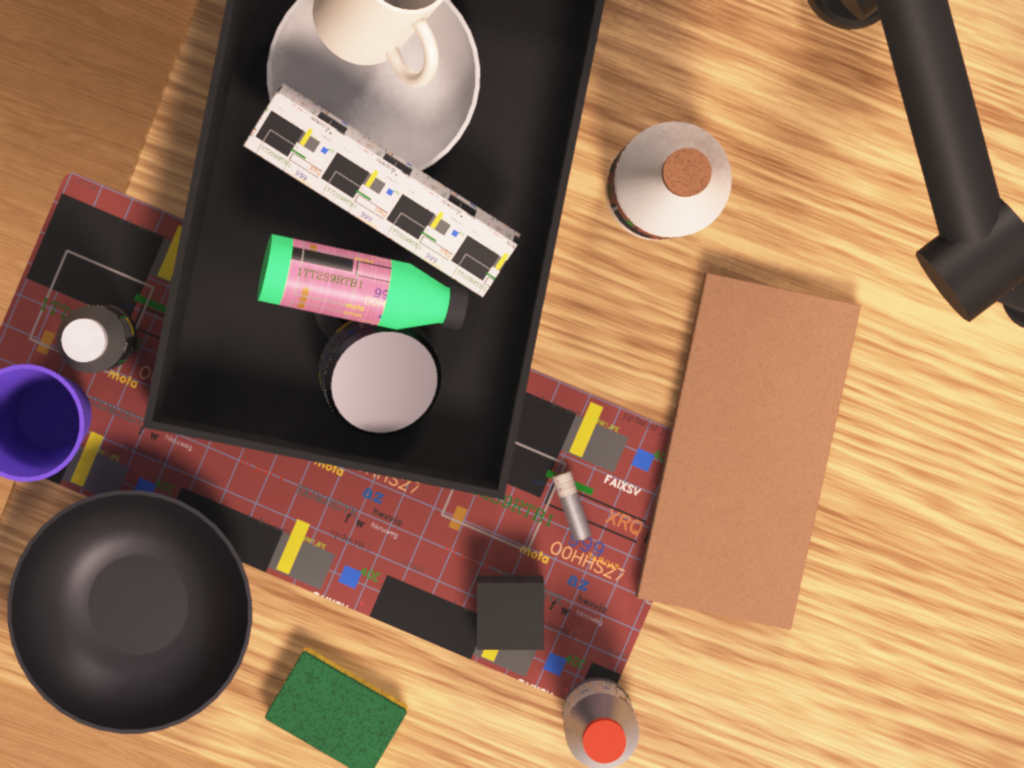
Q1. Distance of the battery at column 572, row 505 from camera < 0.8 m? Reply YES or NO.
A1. NO.

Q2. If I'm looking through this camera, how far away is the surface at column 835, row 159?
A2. 1.91 m.

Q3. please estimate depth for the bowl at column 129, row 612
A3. 1.92 m.

